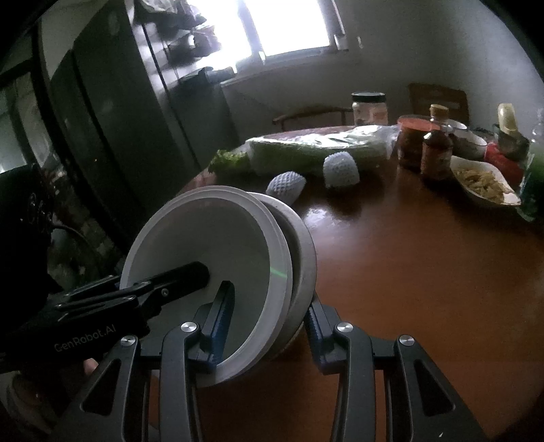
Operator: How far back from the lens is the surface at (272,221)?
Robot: About 9.6cm.
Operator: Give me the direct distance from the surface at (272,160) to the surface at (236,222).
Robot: Approximately 31.2cm.
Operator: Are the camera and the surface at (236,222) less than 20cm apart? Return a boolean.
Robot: True
